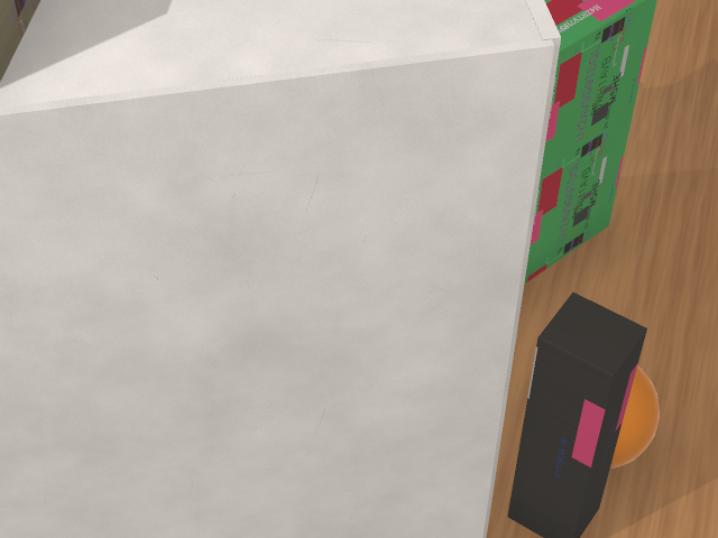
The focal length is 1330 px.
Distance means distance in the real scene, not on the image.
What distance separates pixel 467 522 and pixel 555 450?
0.262 ft

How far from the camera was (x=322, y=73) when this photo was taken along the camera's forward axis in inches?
18.92

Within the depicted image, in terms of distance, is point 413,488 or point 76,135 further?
point 413,488

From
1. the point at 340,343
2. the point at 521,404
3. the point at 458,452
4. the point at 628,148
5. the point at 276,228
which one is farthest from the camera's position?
the point at 628,148

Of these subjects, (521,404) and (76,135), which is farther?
(521,404)

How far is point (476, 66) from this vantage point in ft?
1.612

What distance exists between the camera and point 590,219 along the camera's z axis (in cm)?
101.2

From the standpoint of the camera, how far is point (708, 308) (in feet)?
3.247

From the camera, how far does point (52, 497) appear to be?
649mm

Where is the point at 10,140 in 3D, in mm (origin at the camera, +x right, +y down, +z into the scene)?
(-125, -46, 475)

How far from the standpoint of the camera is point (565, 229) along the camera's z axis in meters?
0.994

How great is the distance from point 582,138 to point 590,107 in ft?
0.091

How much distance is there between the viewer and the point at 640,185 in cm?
107.3

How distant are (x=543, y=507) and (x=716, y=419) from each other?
0.163 meters

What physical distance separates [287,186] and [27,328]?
129 mm

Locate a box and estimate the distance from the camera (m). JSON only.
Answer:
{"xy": [573, 417], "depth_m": 0.758}

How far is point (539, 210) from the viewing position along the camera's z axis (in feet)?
3.103

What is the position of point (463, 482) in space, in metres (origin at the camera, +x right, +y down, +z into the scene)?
(0.056, 0.114, 0.711)
